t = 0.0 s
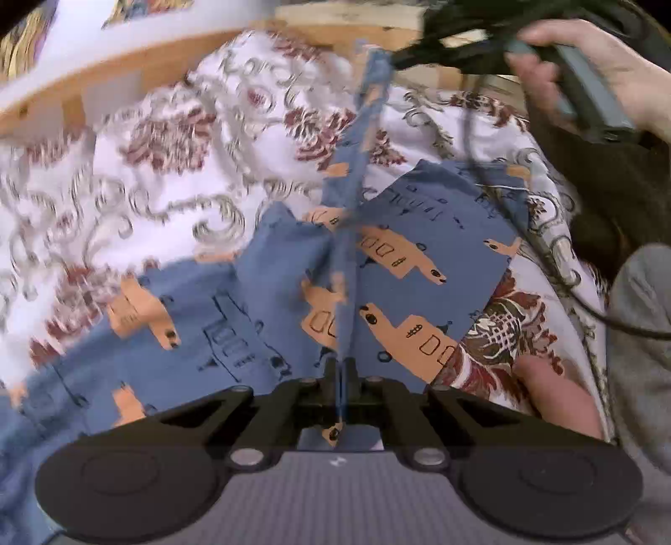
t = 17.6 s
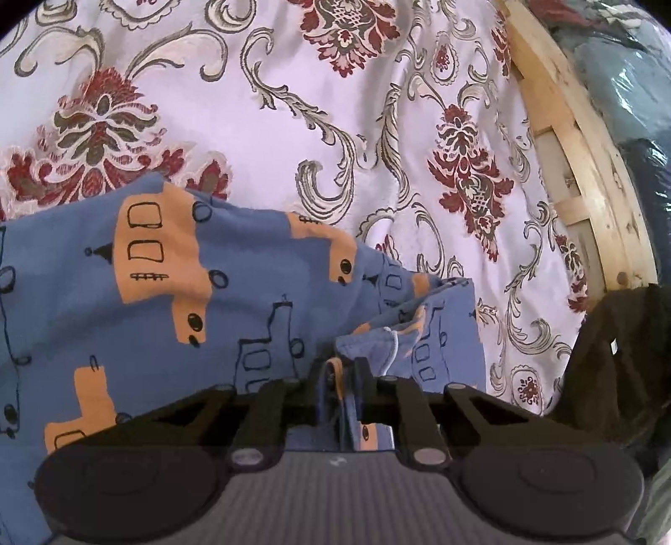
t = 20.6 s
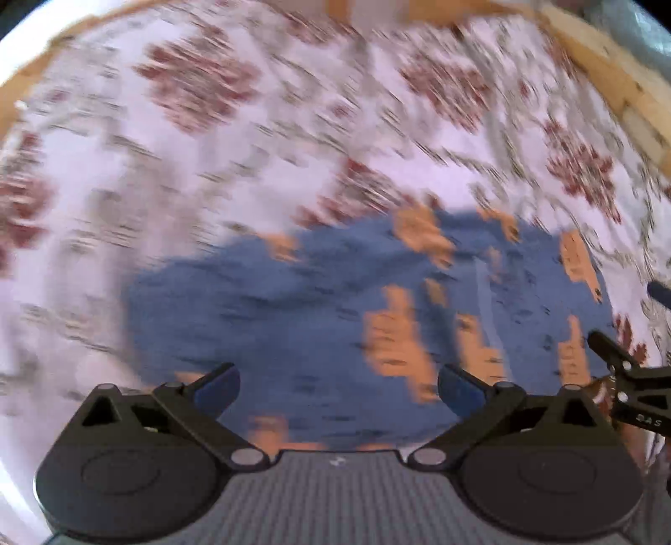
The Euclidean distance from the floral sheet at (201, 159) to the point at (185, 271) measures 0.14 m.
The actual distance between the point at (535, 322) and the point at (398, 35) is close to 0.56 m.
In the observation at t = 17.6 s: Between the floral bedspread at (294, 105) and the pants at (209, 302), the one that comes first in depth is the pants.
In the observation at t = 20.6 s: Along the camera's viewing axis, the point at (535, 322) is 0.24 m out.
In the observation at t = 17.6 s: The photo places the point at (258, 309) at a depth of 0.15 m.
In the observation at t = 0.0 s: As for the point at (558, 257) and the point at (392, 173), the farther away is the point at (392, 173).
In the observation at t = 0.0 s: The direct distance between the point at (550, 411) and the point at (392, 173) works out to 0.30 m.
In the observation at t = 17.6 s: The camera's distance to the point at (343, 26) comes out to 0.22 m.
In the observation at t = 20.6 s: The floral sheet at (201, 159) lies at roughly 0.28 m from the camera.
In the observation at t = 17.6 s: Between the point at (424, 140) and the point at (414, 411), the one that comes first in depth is the point at (414, 411).
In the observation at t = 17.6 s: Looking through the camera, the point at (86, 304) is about 0.10 m away.
